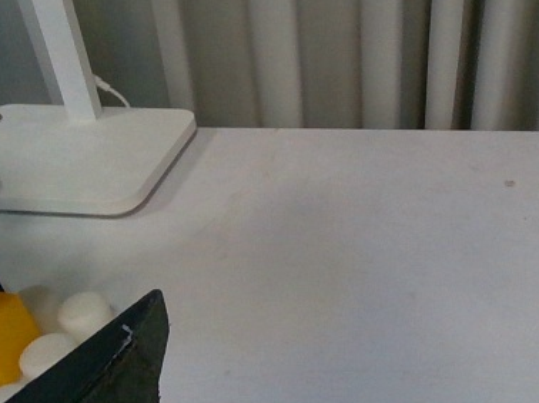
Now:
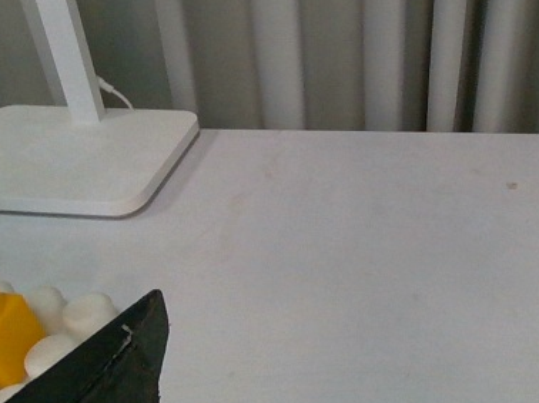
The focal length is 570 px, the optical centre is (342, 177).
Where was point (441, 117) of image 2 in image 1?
[439, 115]
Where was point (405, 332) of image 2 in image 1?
[403, 330]
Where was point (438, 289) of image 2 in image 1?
[436, 287]
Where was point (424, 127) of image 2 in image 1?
[422, 125]
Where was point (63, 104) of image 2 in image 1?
[60, 103]
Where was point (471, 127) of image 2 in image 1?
[469, 125]
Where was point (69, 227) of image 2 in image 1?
[65, 226]
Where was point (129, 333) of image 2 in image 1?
on the gripper
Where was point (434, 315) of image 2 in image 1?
[431, 313]
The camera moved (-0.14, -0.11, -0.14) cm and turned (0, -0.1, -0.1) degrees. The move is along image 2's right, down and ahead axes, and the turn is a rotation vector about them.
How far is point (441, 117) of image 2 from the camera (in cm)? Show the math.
Same point in image 1: (439, 115)
Lens distortion: small
Without the rotation = (439, 115) rotated by (0, 0.1, 0.1) degrees = (440, 115)
Parallax in y = 115 − 117 = -2 px, too small to triangulate
Estimated depth ≈ 55.6 cm
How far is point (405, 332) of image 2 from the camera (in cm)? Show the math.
Same point in image 1: (403, 330)
Lens distortion: small
Without the rotation = (403, 330) rotated by (0, 0.1, 0.1) degrees = (404, 330)
Parallax in y = 330 − 332 = -2 px, too small to triangulate
Estimated depth ≈ 31.6 cm
